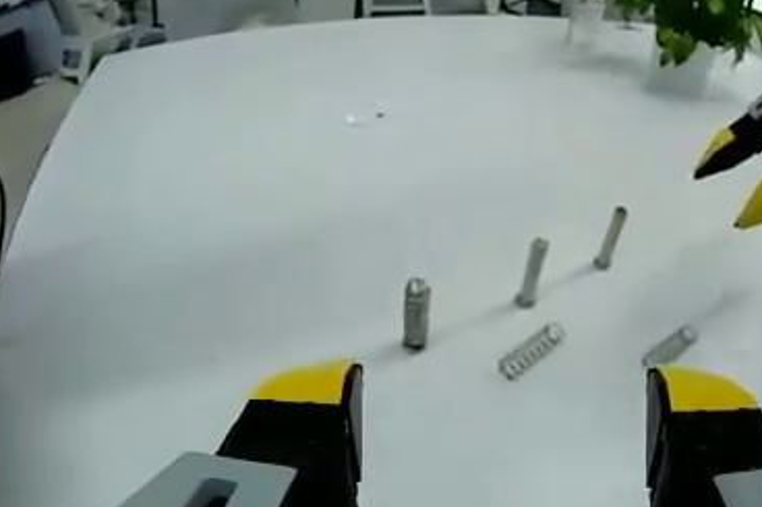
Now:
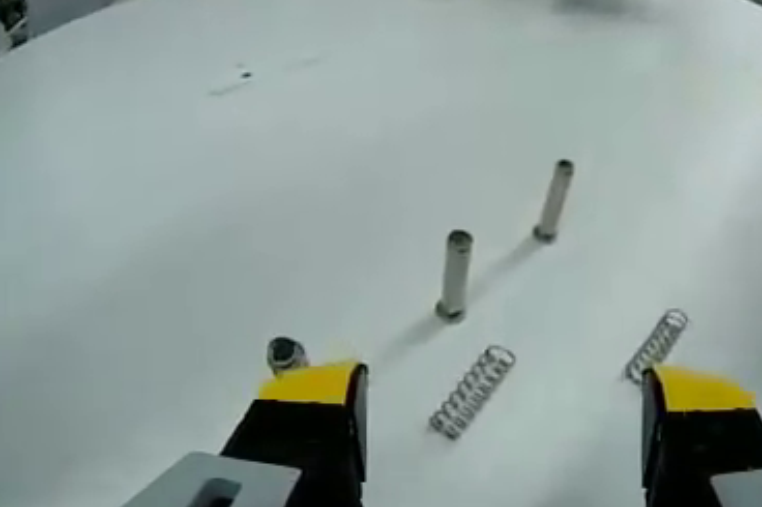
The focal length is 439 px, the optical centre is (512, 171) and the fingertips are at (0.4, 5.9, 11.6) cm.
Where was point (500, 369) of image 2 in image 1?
[553, 339]
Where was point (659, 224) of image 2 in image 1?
[691, 268]
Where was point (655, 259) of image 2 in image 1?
[682, 292]
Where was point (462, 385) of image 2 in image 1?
[525, 345]
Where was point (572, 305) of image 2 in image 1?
[612, 311]
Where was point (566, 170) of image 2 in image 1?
[621, 215]
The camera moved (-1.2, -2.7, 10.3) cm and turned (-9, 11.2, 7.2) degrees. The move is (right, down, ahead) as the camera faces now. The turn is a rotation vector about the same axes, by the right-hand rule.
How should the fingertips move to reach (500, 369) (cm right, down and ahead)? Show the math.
Match in image 1: (553, 339)
Lens distortion: small
Without the rotation = (553, 339) rotated by (9, -11.2, -7.2) degrees = (483, 263)
Disparity in y = 263 − 369 = -106 px
Pixels from centre = 263 − 171 = 92 px
Depth = (focal length × move down − pixels from centre × move ahead) ÷ disparity = (439 × (-2.7) − 92 × 10.3) ÷ (-106) = (-1185.3 − 947.6) ÷ (-106) = -2132.9 ÷ (-106) = 20.1 cm
Right of the camera ≈ -0.6 cm
Down from the camera ≈ 9.8 cm
Offset = (right, down, depth) − fingertips = (-0.6, 9.8, 20.1) − (0.4, 5.9, 11.6) = (-1.0, 3.9, 8.5) cm
Between the fingers? no
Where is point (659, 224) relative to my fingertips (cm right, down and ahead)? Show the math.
Match in image 1: (691, 268)
Lens distortion: too large to triangulate
Estimated depth ≈ 31.3 cm
Right of the camera ≈ 10.9 cm
Down from the camera ≈ 4.0 cm
Offset = (right, down, depth) − fingertips = (10.9, 4.0, 31.3) − (0.4, 5.9, 11.6) = (10.5, -1.9, 19.7) cm
Between the fingers? no
